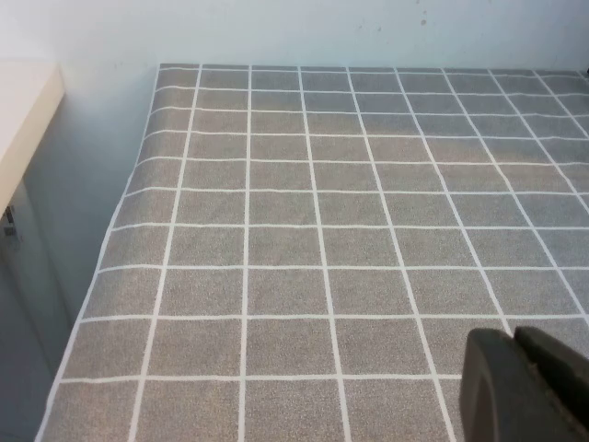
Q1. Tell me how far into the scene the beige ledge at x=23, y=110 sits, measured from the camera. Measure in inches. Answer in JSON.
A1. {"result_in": 19.9}

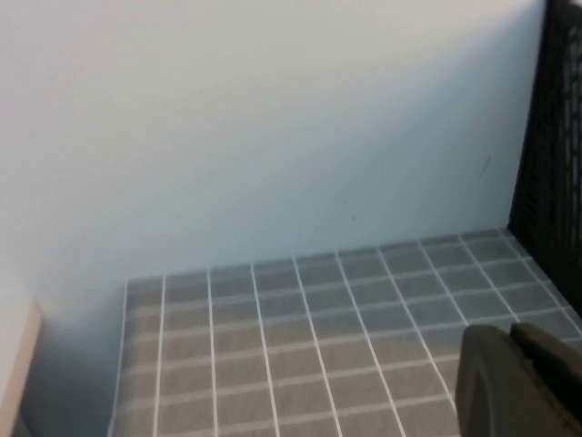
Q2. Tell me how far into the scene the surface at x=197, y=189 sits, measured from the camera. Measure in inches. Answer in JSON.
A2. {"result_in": 23.4}

